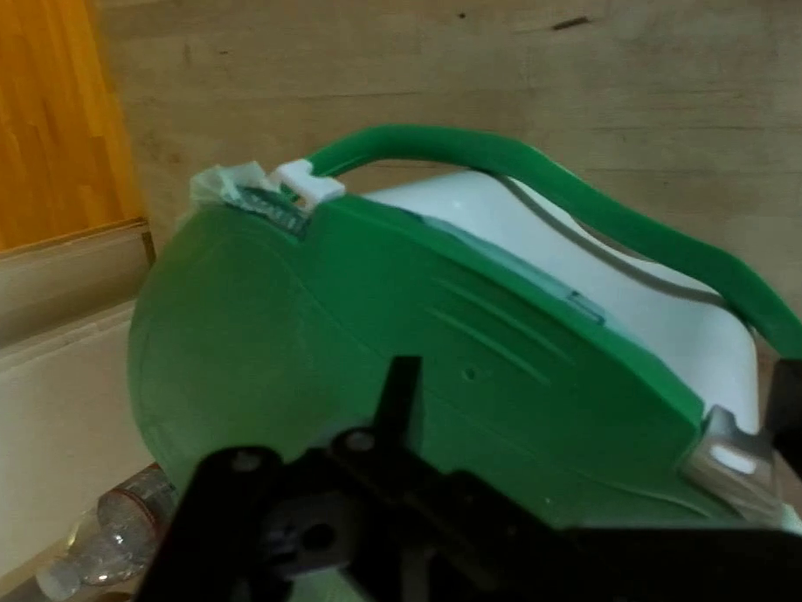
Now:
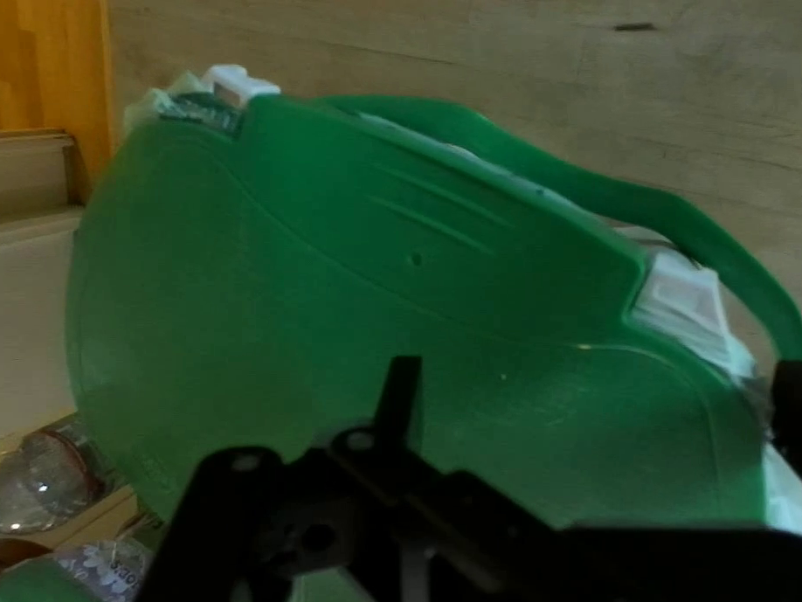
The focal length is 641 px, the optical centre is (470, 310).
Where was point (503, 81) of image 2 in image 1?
[462, 100]
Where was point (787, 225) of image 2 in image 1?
[759, 185]
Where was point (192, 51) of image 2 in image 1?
[192, 128]
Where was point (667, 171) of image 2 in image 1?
[630, 155]
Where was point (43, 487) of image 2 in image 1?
[120, 540]
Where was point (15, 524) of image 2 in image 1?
[102, 576]
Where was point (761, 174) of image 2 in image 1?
[722, 139]
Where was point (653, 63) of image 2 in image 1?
[595, 54]
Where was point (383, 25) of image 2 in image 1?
[348, 71]
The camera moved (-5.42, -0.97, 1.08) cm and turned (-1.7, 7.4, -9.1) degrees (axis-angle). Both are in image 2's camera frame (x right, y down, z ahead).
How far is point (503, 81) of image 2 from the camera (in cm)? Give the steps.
Match in image 1: (462, 100)
Lens distortion: small
Without the rotation = (462, 100) rotated by (1.7, -7.4, 9.1) degrees = (414, 72)
Disparity in x = 414 − 503 = -89 px
Pixels from centre = 414 − 470 = -56 px
Depth = (focal length × move right − pixels from centre × move ahead) / disparity = (641 × (-5.42) − (-56) × 1.08) / (-89) = (-3474.22 − (-60.48)) / (-89) = -3413.74 / (-89) = 38.4 cm
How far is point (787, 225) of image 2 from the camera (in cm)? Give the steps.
Match in image 1: (759, 185)
Lens distortion: small
Without the rotation = (759, 185) rotated by (1.7, -7.4, 9.1) degrees = (682, 211)
Disparity in x = 682 − 787 = -105 px
Pixels from centre = 682 − 470 = 212 px
Depth = (focal length × move right − pixels from centre × move ahead) / disparity = (641 × (-5.42) − 212 × 1.08) / (-105) = (-3474.22 − 228.96) / (-105) = -3703.18 / (-105) = 35.3 cm
